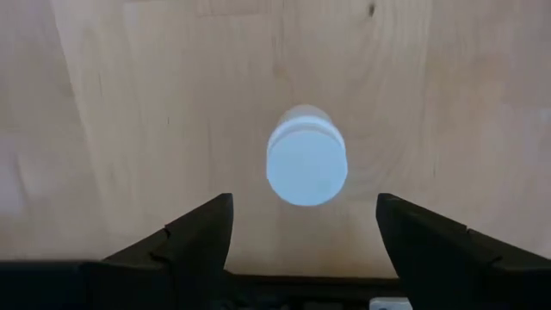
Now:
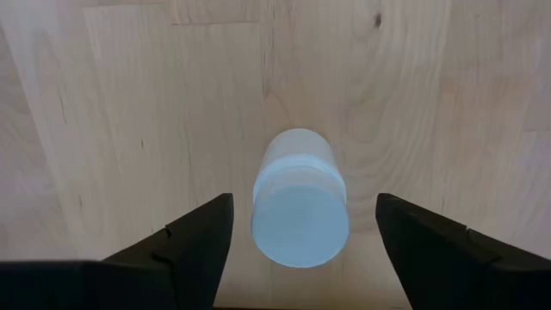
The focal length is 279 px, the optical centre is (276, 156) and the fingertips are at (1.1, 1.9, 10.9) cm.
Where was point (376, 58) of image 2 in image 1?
[371, 43]
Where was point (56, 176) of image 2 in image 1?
[93, 152]
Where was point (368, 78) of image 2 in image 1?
[364, 62]
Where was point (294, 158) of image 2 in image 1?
[302, 118]
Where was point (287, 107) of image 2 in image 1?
[294, 86]
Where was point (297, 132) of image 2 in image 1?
[303, 106]
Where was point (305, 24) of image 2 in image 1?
[309, 14]
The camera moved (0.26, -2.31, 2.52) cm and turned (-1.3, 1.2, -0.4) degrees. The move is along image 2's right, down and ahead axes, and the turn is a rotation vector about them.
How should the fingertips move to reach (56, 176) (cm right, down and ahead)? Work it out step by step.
Match in image 1: (93, 152)
Lens distortion: small
Without the rotation = (93, 152) rotated by (1.3, -1.2, 0.4) degrees = (84, 144)
Parallax in y = 144 - 176 = -32 px
Pixels from centre = 144 - 156 = -12 px
Depth = (focal length × move down - pixels from centre × move ahead) / parallax = (279 × (-2.31) - (-12) × 2.52) / (-32) = (-644.49 - (-30.24)) / (-32) = -614.25 / (-32) = 19.2 cm
Right of the camera ≈ -15.4 cm
Down from the camera ≈ 1.4 cm
Offset = (right, down, depth) - fingertips = (-15.4, 1.4, 19.2) - (1.1, 1.9, 10.9) = (-16.5, -0.5, 8.3) cm
Between the fingers? no
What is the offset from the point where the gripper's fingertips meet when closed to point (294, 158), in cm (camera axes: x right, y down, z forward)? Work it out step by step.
Match in image 1: (302, 118)
Lens distortion: small
Without the rotation = (302, 118) rotated by (1.3, -1.2, 0.4) degrees = (296, 112)
Parallax in y = 112 - 158 = -46 px
Pixels from centre = 112 - 156 = -44 px
Depth = (focal length × move down - pixels from centre × move ahead) / parallax = (279 × (-2.31) - (-44) × 2.52) / (-46) = (-644.49 - (-110.88)) / (-46) = -533.61 / (-46) = 11.6 cm
Right of the camera = (x - centre x) × depth / focal length = (294 - 276) × 11.6 / 279 = 0.7 cm
Down from the camera = (y - centre y) × depth / focal length = (158 - 156) × 11.6 / 279 = 0.1 cm
Offset = (right, down, depth) - fingertips = (0.7, 0.1, 11.6) - (1.1, 1.9, 10.9) = (-0.4, -1.8, 0.7) cm
Between the fingers? maybe
